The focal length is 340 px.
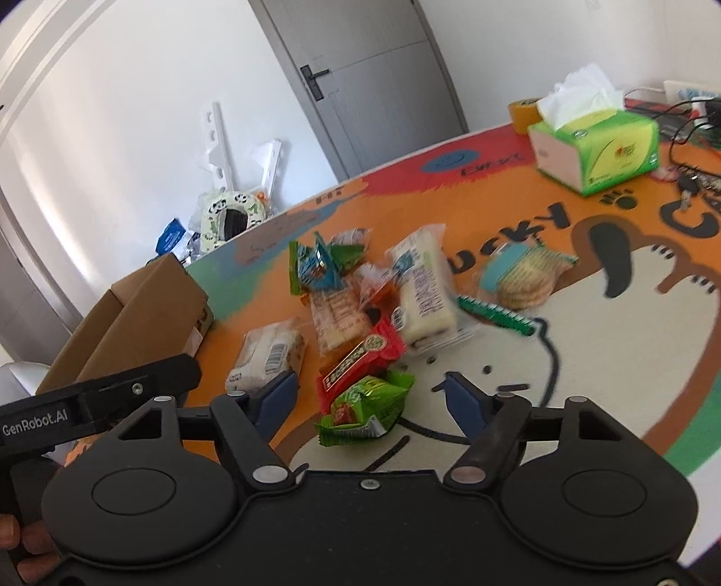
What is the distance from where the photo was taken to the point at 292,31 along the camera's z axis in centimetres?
138.6

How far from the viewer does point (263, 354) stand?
23.6cm

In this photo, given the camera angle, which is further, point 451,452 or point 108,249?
point 108,249

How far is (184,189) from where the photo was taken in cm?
180.4

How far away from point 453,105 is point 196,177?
63.51 inches

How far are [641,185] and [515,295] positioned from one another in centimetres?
22.3

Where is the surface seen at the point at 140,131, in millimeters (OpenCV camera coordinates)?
(-1421, -1032, 1535)

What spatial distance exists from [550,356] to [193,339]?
13.13 inches

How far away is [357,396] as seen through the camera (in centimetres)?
16.9

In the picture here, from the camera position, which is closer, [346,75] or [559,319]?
[559,319]

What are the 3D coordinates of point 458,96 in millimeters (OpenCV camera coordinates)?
(512, -1169, 1659)

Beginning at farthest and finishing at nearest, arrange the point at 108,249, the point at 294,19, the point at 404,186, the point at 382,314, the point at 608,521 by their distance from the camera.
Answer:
the point at 108,249
the point at 294,19
the point at 404,186
the point at 382,314
the point at 608,521

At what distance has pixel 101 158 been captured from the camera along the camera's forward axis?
155.4 centimetres

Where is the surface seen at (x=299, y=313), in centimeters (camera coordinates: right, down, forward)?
(-6.7, 1.5, 31.3)

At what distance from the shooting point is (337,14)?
1360 mm

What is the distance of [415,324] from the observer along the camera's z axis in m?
0.201

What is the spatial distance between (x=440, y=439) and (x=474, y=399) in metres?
0.077

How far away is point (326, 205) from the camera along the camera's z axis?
0.535m

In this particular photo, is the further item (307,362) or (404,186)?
(404,186)

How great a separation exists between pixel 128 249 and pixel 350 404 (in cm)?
251.6

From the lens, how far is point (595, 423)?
0.234ft

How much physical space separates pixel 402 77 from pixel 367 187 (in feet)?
5.058

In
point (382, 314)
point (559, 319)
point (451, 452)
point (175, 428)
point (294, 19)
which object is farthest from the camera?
point (294, 19)
